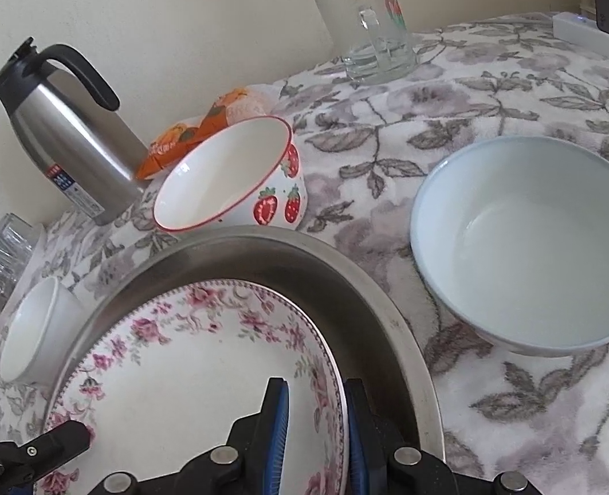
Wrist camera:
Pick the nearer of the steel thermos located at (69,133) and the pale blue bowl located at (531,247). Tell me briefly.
the pale blue bowl
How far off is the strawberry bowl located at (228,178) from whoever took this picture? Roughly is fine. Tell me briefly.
29 centimeters or so.
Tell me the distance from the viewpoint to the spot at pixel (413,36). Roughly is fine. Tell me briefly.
40 centimeters.
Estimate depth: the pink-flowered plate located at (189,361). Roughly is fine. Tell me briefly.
Close to 17 centimeters.
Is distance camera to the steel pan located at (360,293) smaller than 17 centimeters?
yes
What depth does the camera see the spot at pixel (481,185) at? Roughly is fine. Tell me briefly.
16 centimeters or so.
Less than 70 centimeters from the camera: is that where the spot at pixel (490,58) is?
yes
